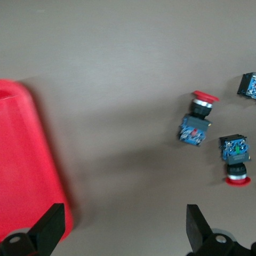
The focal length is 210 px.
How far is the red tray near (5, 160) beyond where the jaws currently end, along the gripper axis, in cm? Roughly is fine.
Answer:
Close to 17cm.
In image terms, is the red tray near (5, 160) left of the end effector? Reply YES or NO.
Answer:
YES
